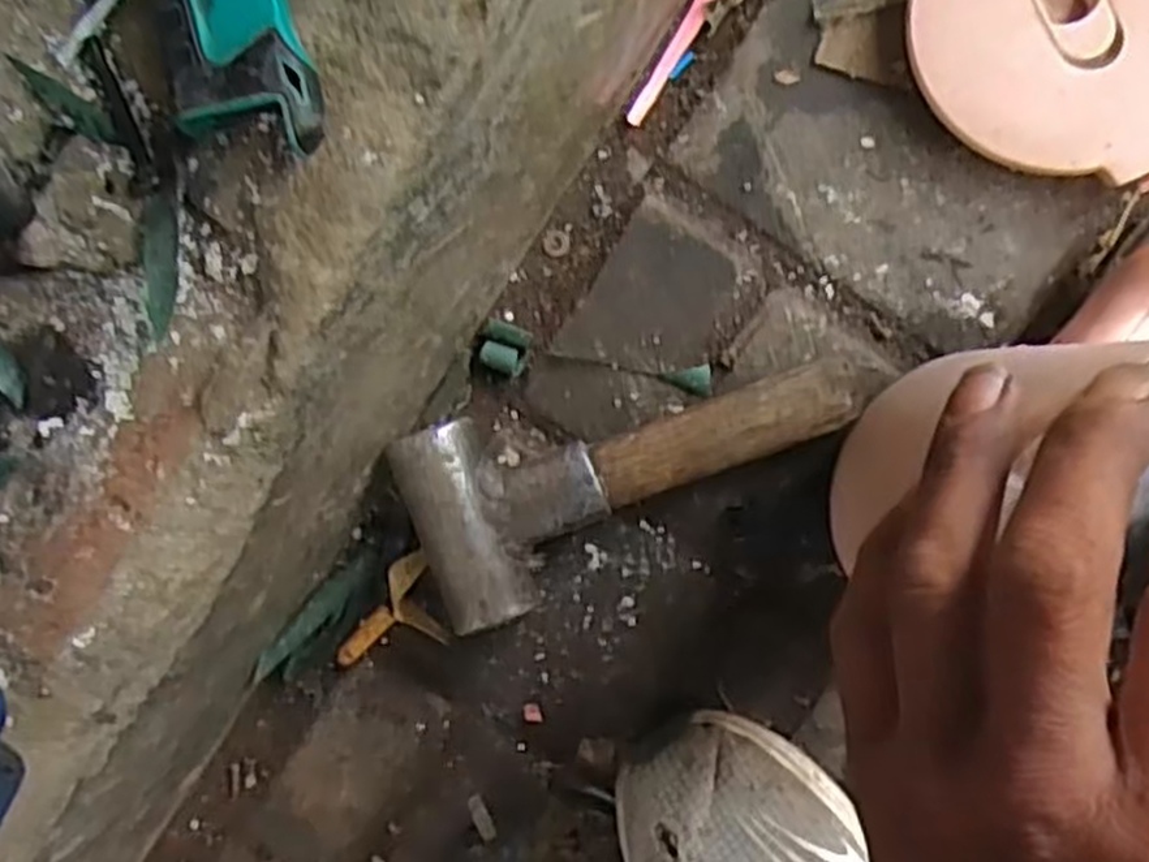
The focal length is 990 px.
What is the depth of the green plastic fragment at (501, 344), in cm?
44.3
